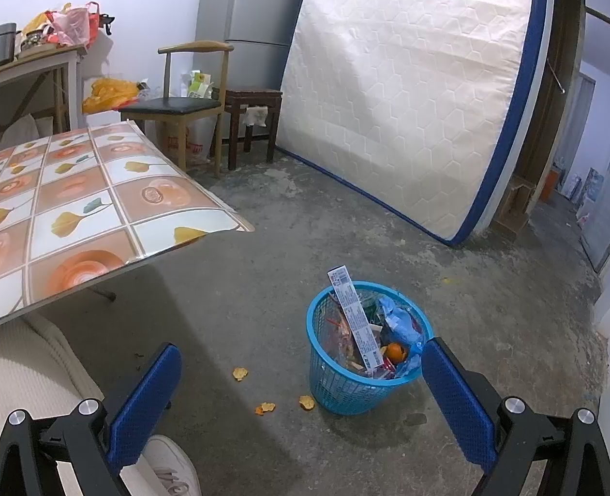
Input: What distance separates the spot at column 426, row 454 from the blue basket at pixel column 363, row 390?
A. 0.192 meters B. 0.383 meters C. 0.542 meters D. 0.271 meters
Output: D
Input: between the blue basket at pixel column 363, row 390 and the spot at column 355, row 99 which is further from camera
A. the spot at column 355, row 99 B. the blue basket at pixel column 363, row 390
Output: A
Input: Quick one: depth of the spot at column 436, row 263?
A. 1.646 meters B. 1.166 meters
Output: B
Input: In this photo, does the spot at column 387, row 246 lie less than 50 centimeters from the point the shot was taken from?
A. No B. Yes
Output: A
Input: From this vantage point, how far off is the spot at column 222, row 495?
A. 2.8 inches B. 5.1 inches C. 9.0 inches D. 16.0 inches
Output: D
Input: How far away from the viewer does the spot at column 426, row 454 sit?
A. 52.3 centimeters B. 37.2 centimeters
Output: A
